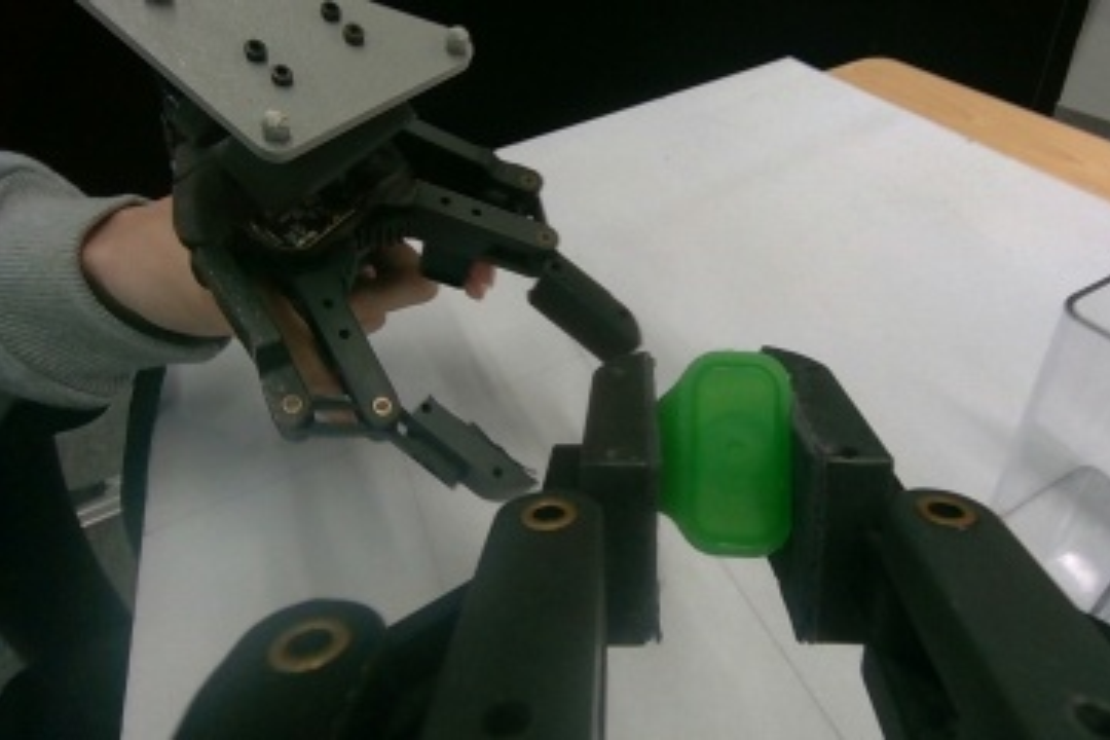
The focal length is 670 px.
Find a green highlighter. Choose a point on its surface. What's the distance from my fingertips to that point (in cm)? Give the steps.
Where the fingertips would meet: at (699, 408), depth ~ 11.2 cm
Green highlighter: at (726, 408), depth ~ 8.8 cm
Ahead = object depth - fingertip depth = 8.8 - 11.2 = -2.4 cm
Right of the fingertips ~ 0.2 cm
Down from the fingertips ~ -0.1 cm
Total distance = sqrt(ahead**2 + right**2 + down**2) = sqrt((-2.4)**2 + 0.2**2 + (-0.1)**2) = 2.4 cm
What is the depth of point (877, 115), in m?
0.47
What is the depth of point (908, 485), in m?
0.25
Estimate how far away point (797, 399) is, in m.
0.09
